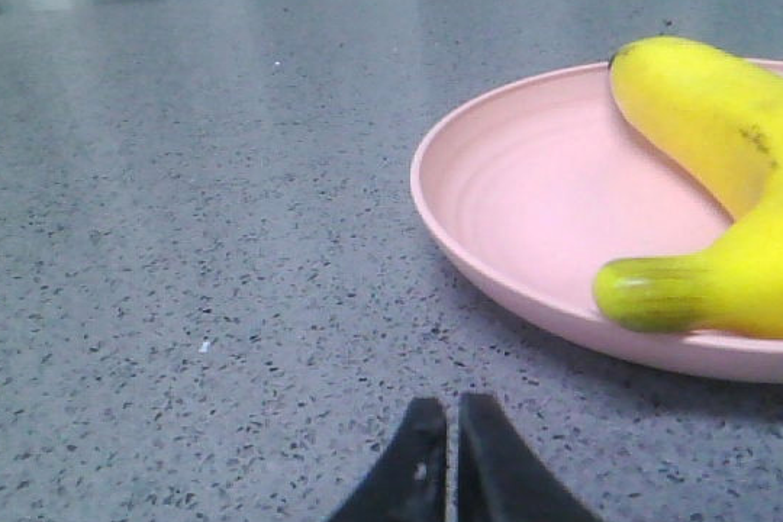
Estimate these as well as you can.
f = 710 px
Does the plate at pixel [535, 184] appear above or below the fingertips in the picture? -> Above
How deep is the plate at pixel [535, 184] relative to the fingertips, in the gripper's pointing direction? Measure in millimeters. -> 182 mm
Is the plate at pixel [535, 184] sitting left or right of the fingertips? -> Right
